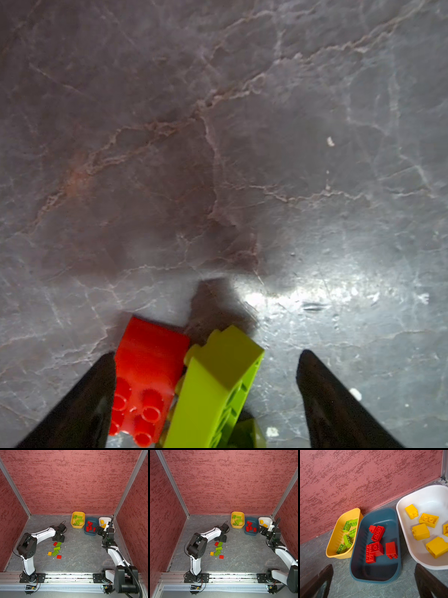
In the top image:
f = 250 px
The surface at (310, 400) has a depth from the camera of 8.5cm.
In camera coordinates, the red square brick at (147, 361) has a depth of 11.5cm.
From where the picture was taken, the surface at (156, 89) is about 9.8cm away.
